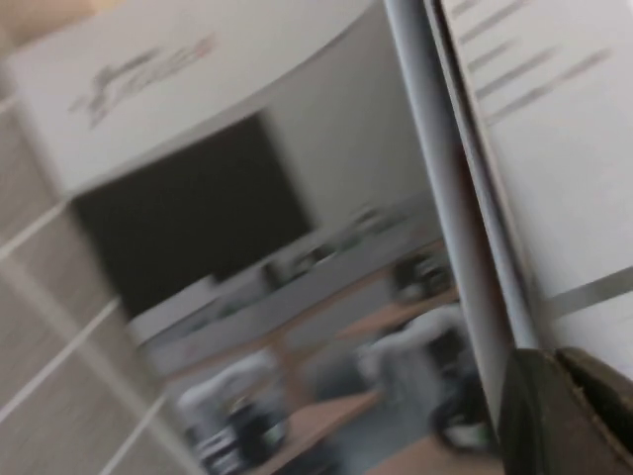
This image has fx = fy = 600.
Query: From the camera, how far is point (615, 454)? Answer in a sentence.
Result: The camera sees point (615, 454) at a depth of 7.6 centimetres.
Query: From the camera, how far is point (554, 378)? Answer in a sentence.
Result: The camera sees point (554, 378) at a depth of 9.7 centimetres.
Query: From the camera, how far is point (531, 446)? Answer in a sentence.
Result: The camera sees point (531, 446) at a depth of 9.3 centimetres.
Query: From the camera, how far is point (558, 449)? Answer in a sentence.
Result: The camera sees point (558, 449) at a depth of 7.8 centimetres.
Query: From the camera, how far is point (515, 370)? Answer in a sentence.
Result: The camera sees point (515, 370) at a depth of 10.5 centimetres.
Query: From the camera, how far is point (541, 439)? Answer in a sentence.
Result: The camera sees point (541, 439) at a depth of 8.2 centimetres.
